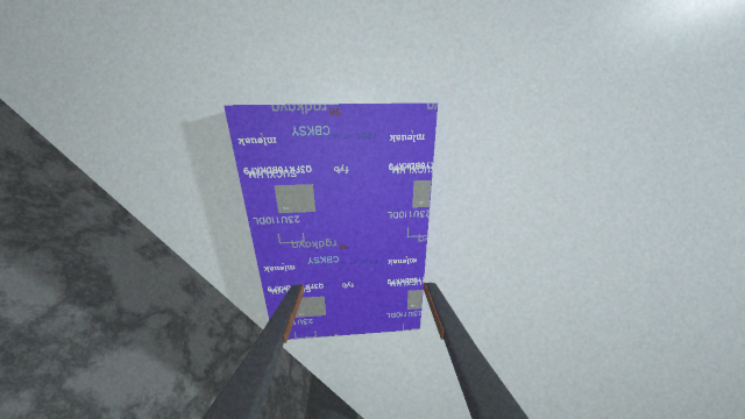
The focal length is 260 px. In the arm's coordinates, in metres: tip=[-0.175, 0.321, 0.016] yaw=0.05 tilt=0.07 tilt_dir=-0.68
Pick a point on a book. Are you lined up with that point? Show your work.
Book: pixel (339, 210)
Where the gripper would land: (358, 217)
Error right in the picture ≈ -0.018 m
Error up in the picture ≈ 0.008 m
Picture right, in the arm's axes = (cos(yaw), sin(yaw)) = (cos(0.05), sin(0.05)) = (0.999, 0.050)
Picture up, in the arm's axes = (-sin(yaw), cos(yaw)) = (-0.050, 0.999)
Move = error right · picture right + error up · picture up = -0.018 · (0.999, 0.050) + 0.008 · (-0.050, 0.999) = (-0.018, 0.007) m
Target = tip + move = (-0.175, 0.321) + (-0.018, 0.007) = (-0.193, 0.328) m
Length of the move = √((-0.018)² + 0.007²) = 0.019 m
Lined up (within 0.02 m)? 0.019 < 0.02, so yes
